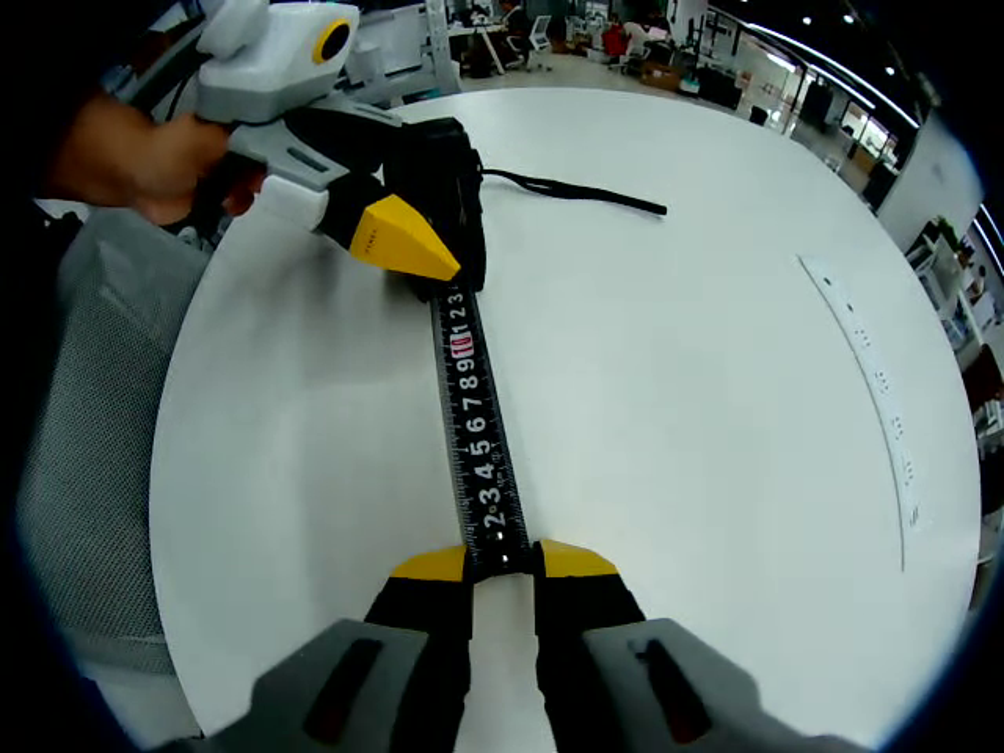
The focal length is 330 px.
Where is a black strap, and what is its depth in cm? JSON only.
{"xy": [556, 189], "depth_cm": 21.1}
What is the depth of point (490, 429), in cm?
12.7
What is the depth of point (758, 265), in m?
0.185
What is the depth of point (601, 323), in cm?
16.5
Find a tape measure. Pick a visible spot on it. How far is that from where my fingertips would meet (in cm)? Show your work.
Where the fingertips would meet: pixel (517, 539), depth ≈ 12.5 cm
Tape measure: pixel (490, 510), depth ≈ 11.3 cm
Ahead = object depth − fingertip depth = 11.3 − 12.5 = -1.2 cm
Right of the fingertips ≈ -1.0 cm
Down from the fingertips ≈ -1.8 cm
Distance = √(ahead² + right² + down²) = √((-1.2)² + (-1.0)² + (-1.8)²) = 2.4 cm
